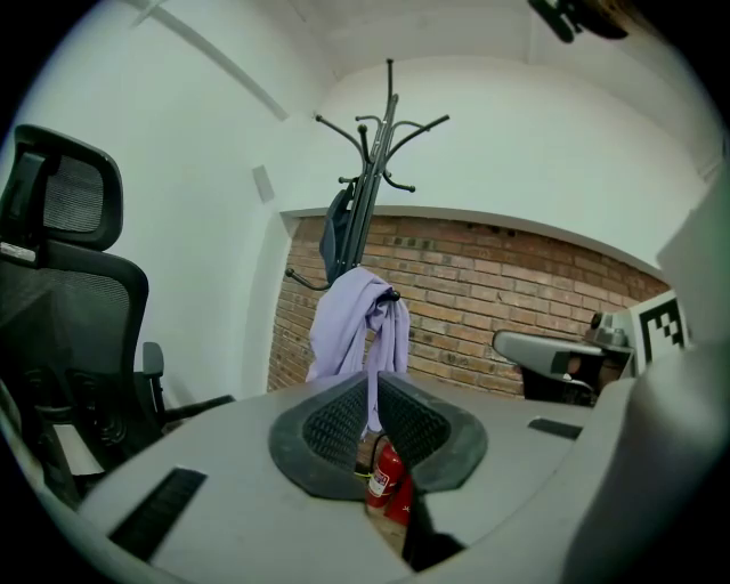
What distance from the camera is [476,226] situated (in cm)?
65.6

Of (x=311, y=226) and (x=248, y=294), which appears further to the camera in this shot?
(x=311, y=226)

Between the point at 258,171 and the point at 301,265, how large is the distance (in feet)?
2.12

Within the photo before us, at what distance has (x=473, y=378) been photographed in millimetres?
599

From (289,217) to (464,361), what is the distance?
4.110ft

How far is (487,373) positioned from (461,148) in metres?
0.97

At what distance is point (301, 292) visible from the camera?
3.247 ft

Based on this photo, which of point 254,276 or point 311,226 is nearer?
point 254,276

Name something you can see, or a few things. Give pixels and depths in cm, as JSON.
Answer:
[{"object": "black coat rack", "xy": [383, 147], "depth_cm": 37.7}, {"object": "garment", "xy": [348, 326], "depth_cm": 29.7}]

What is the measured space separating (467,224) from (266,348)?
1.35m

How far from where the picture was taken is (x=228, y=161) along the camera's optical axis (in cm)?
67.9

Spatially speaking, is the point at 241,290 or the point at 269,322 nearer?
the point at 241,290

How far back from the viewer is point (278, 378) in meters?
0.99

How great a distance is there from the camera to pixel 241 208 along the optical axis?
32.58 inches

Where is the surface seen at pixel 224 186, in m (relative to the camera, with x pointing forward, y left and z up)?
(0.709, 0.803, 0.584)

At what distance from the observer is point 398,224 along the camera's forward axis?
79.9 cm

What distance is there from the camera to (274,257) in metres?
1.00

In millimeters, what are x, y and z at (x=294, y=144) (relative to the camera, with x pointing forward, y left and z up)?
(892, 485, 978)
